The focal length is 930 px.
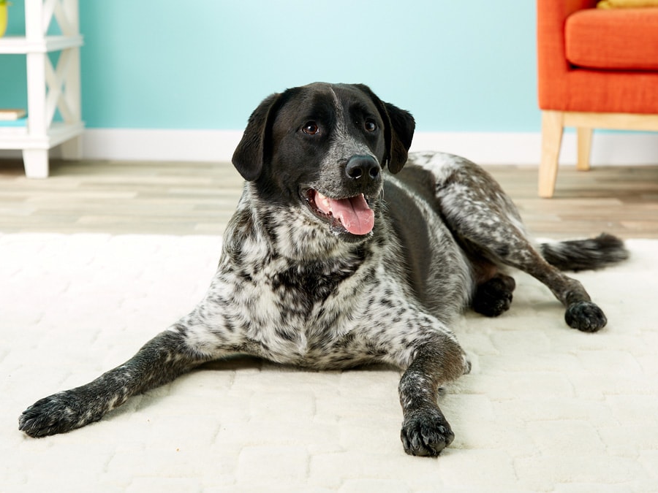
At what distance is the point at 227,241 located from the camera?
2.19 m

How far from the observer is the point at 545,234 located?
353cm

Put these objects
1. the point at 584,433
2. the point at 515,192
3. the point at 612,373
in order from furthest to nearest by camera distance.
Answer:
the point at 515,192 > the point at 612,373 > the point at 584,433

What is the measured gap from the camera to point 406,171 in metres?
2.85

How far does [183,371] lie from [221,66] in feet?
9.86

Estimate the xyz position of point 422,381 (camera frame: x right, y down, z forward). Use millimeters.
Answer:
(192, 276, 1916)

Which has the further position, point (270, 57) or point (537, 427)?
point (270, 57)

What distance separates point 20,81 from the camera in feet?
15.9

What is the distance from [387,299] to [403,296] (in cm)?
6

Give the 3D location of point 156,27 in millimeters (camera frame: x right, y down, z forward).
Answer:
(-891, -1135, 4813)

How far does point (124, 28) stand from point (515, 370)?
3343mm

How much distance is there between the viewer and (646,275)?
2.98 meters

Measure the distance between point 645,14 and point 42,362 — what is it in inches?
111

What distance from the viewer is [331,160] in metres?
1.98

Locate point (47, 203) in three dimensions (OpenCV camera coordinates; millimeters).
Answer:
(-1196, -184, 3940)

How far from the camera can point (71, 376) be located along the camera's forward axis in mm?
2093

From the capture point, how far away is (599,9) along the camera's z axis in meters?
3.97

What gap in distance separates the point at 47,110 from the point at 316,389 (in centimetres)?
291

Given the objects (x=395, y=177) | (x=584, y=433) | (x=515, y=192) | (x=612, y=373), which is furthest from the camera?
(x=515, y=192)

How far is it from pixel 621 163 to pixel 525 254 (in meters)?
2.50

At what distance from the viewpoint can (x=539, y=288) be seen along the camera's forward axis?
2.89 metres

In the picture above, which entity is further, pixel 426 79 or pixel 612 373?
pixel 426 79

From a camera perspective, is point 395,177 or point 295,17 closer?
point 395,177
